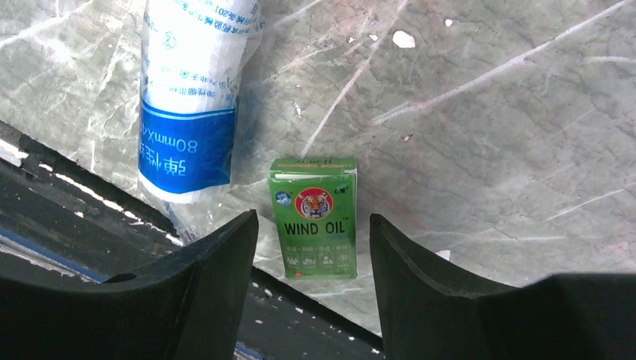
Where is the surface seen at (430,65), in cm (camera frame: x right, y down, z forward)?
(3.8, -4.1, 11.7)

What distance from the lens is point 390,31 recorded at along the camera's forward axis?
0.368 feet

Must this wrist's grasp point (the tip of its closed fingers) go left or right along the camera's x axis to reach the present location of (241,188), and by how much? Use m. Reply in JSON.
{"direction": "left", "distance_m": 0.033}

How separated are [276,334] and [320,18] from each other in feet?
0.611

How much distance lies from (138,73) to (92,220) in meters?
0.090

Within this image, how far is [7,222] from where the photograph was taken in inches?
6.89

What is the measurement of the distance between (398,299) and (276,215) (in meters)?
0.063

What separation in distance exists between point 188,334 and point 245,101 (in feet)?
0.284

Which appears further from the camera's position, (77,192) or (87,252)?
(87,252)

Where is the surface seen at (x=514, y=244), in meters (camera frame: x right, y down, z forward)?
(0.092, 0.032, 0.157)

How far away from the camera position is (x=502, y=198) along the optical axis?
14.4 cm

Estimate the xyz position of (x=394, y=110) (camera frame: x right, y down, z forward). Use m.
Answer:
(0.027, -0.026, 0.127)

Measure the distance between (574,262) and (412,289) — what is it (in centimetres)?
13.5

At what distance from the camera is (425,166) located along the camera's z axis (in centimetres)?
13.9

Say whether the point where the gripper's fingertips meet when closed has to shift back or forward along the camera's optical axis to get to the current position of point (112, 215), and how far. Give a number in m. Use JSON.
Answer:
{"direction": "forward", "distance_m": 0.018}

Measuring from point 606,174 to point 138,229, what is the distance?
0.221 m

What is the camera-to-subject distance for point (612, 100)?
0.118 metres

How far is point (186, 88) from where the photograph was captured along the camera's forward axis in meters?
0.097

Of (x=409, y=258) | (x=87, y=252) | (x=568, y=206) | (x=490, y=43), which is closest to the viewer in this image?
(x=409, y=258)

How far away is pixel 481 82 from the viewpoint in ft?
0.389

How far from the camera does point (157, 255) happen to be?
0.181m

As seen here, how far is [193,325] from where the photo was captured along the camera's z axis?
0.259 feet

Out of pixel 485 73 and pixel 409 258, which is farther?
pixel 485 73

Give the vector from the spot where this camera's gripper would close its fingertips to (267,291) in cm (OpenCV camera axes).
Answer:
(-2.7, 4.7, 4.0)

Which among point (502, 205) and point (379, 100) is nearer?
point (379, 100)

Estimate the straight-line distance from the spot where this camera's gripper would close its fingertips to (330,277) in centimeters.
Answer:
2.8

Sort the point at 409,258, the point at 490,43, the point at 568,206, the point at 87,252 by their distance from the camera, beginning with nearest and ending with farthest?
the point at 409,258 → the point at 490,43 → the point at 568,206 → the point at 87,252
